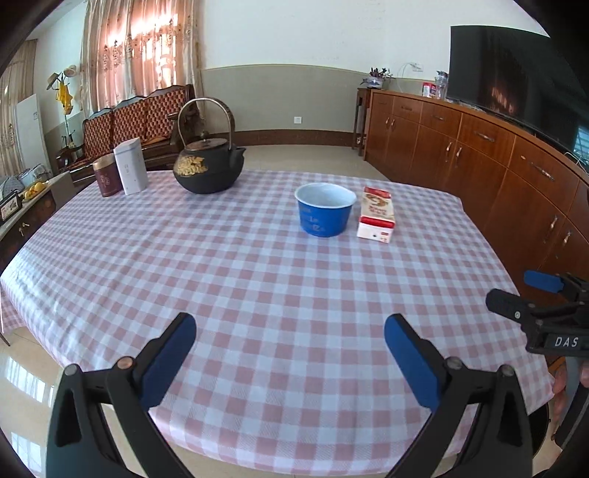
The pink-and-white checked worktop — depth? 236 mm
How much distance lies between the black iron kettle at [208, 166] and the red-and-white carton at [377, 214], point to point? 297 mm
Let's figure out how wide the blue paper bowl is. 75 mm
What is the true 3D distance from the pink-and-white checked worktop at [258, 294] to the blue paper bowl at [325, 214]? 132 mm
